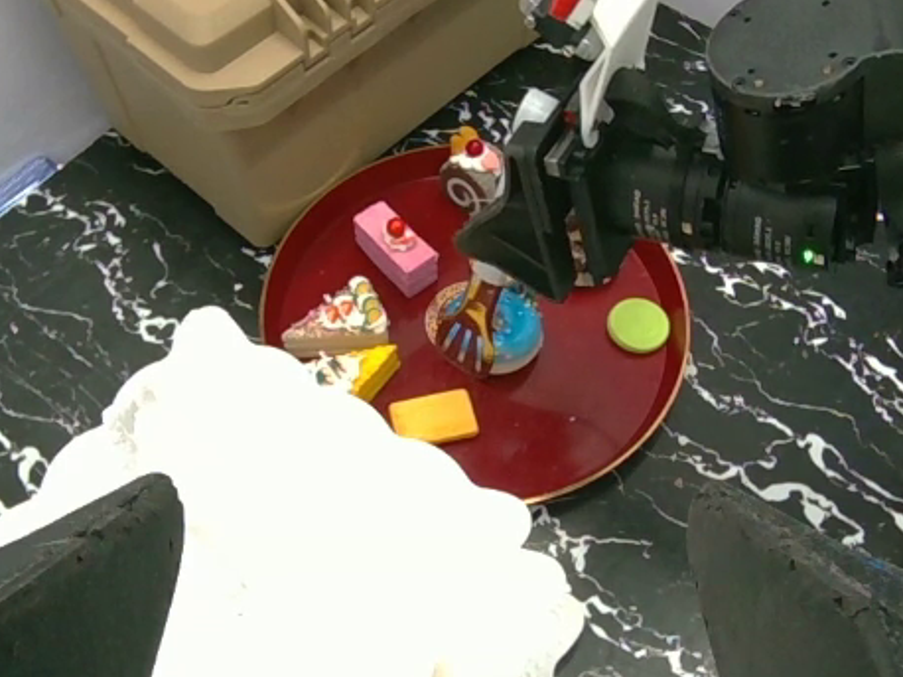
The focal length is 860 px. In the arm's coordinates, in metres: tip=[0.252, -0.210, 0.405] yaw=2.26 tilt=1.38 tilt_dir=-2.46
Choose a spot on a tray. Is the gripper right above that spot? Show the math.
Tray: pixel (568, 413)
Going straight down, the gripper lands at: (420, 648)
Offset right in the image ≈ 0.104 m
Offset up in the image ≈ 0.212 m
Image right, in the arm's axes = (cos(yaw), sin(yaw)) = (cos(2.26), sin(2.26)) = (-0.636, 0.772)
Image up, in the arm's axes = (-sin(yaw), cos(yaw)) = (-0.772, -0.636)
Move = offset right × image right + offset up × image up = 0.104 × (-0.636, 0.772) + 0.212 × (-0.772, -0.636) = (-0.230, -0.055) m
Target = tip + move = (0.252, -0.210) + (-0.230, -0.055) = (0.022, -0.265) m
Length of the move = √((-0.230)² + (-0.055)²) = 0.236 m
Lined up (within 0.02 m)? 0.236 ≥ 0.02, so no
